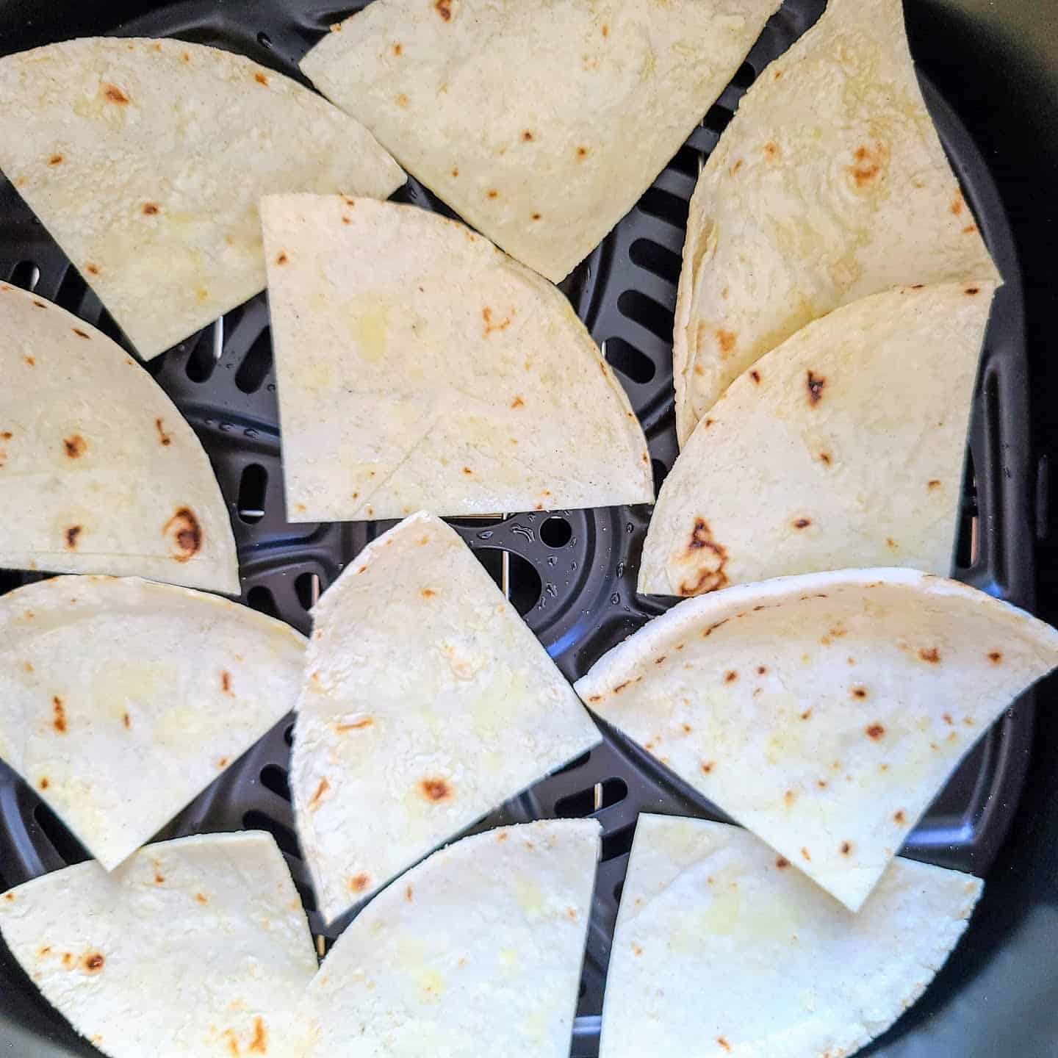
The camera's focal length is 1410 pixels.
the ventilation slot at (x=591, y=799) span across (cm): 0.6
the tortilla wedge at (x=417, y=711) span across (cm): 6.4
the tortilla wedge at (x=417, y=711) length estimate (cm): 9.0
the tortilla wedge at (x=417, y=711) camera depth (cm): 32.3
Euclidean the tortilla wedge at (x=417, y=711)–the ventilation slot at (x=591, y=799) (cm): 5.2
